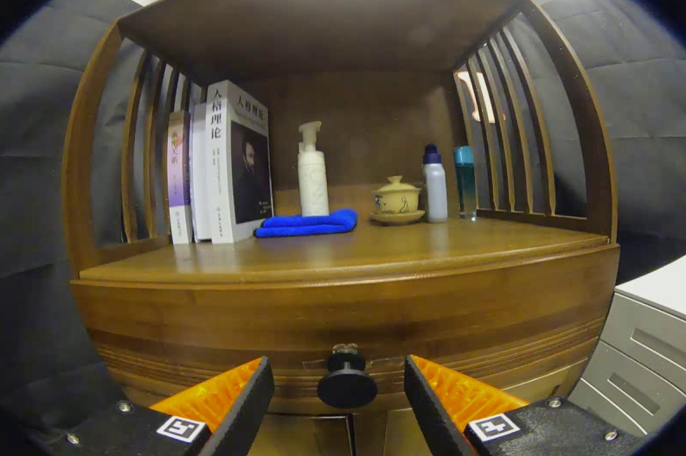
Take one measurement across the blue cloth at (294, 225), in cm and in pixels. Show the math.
Physical size ≈ 13.7 cm
Edges: (256, 229), (356, 219)
Size in pixels = √((356 − 256)² + (229 − 219)²) = 100 px
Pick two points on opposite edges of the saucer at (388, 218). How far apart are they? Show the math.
Physical size ≈ 7.7 cm
Edges: (371, 219), (422, 216)
Size in pixels = √((422 − 371)² + (219 − 216)²) = 51 px
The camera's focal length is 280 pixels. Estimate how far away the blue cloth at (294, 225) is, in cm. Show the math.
Distance from the camera = focal length × physical size ÷ size in pixels = 280 × 13.7 ÷ 100 = 38.4 cm
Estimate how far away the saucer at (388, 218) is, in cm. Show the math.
Distance from the camera = focal length × physical size ÷ size in pixels = 280 × 7.7 ÷ 51 = 42.3 cm
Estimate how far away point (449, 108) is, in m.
0.499
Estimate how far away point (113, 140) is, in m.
0.628
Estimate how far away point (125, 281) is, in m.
0.189
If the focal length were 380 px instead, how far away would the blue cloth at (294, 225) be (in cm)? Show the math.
Distance from the camera = focal length × physical size ÷ size in pixels = 380 × 13.7 ÷ 100 = 52.1 cm
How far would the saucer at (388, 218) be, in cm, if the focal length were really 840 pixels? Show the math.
Distance from the camera = focal length × physical size ÷ size in pixels = 840 × 7.7 ÷ 51 = 126.8 cm
